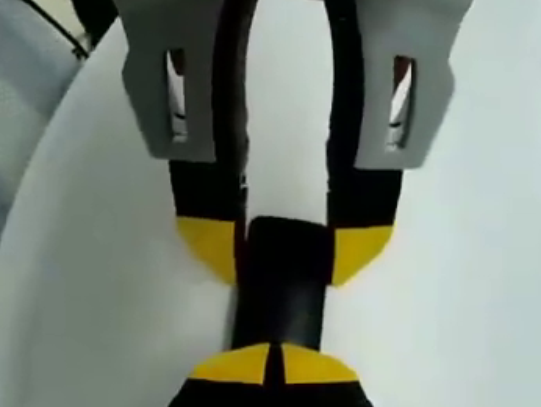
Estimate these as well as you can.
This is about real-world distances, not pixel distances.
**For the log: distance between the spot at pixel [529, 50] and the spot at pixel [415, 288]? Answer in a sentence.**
The 3D distance between the spot at pixel [529, 50] and the spot at pixel [415, 288] comes to 31.2 cm.

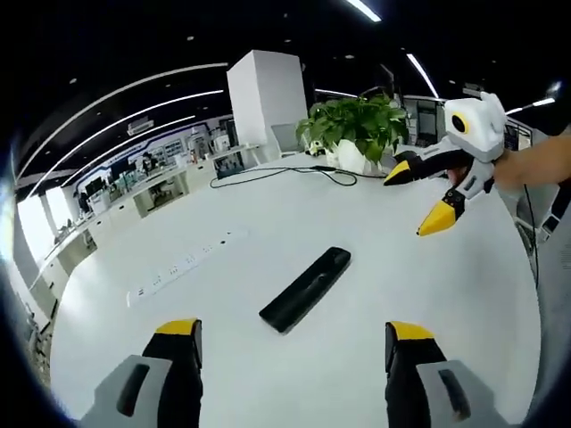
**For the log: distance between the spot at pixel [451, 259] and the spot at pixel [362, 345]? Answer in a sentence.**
The 3D distance between the spot at pixel [451, 259] and the spot at pixel [362, 345] comes to 20.9 cm.

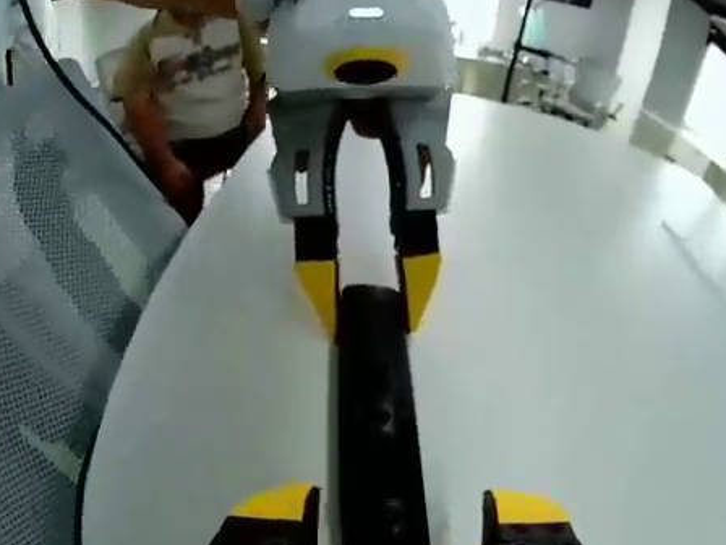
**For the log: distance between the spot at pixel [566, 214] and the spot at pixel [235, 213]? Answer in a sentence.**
The 3D distance between the spot at pixel [566, 214] and the spot at pixel [235, 213] comes to 33.9 cm.

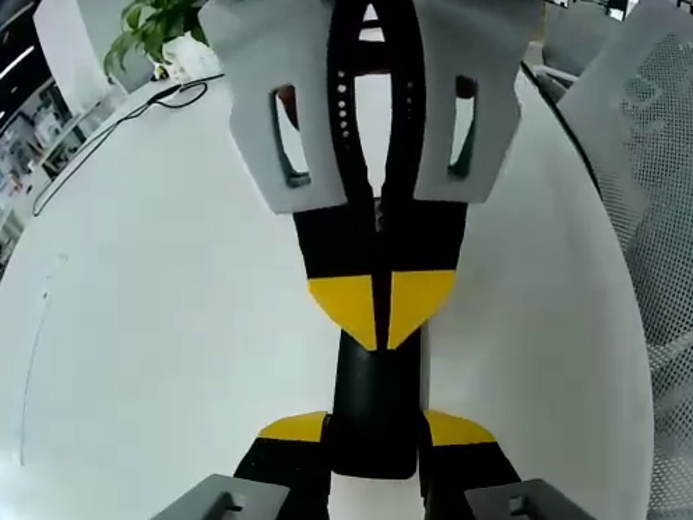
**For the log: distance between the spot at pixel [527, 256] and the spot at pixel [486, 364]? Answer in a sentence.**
The 3D distance between the spot at pixel [527, 256] and the spot at pixel [486, 364] comes to 7.4 cm.

